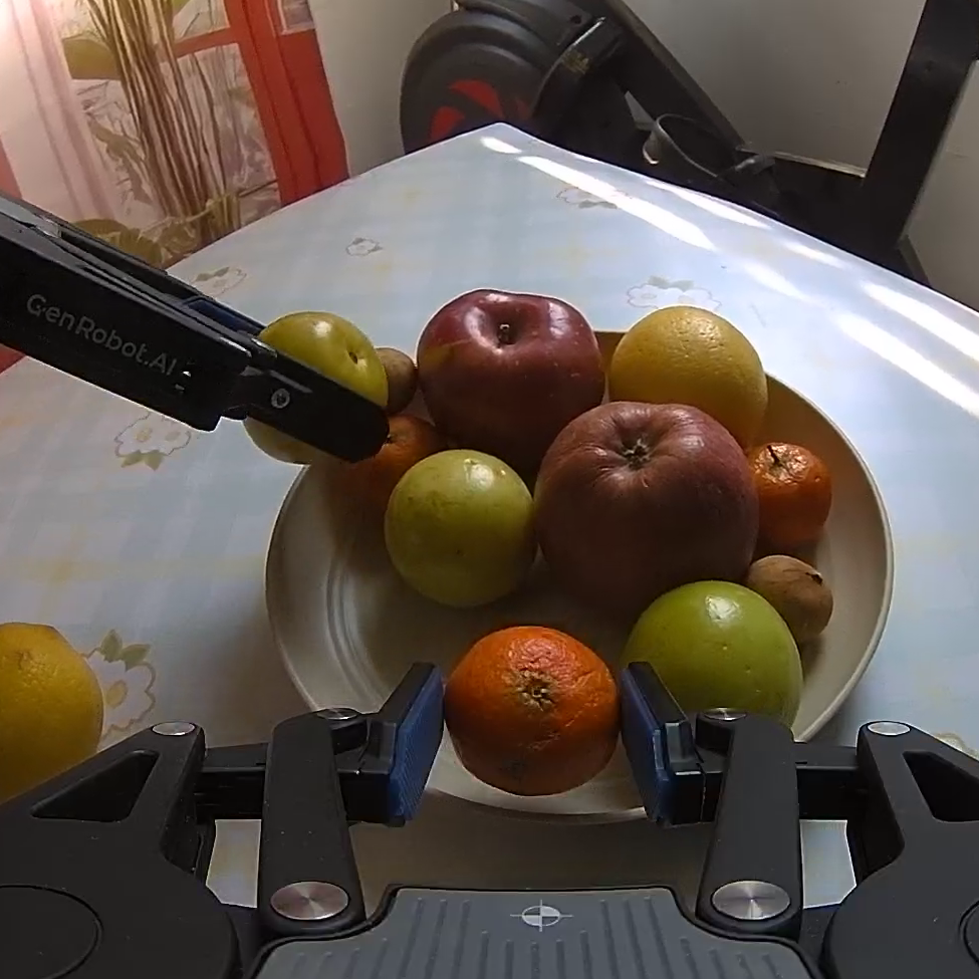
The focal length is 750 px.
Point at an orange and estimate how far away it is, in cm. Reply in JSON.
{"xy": [529, 703], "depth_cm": 13.4}
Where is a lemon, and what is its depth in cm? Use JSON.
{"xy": [22, 703], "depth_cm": 17.6}
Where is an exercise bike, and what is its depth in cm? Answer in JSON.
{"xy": [541, 45], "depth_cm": 82.5}
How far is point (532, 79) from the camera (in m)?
0.872
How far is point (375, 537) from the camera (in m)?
0.261
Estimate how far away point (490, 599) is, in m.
0.227
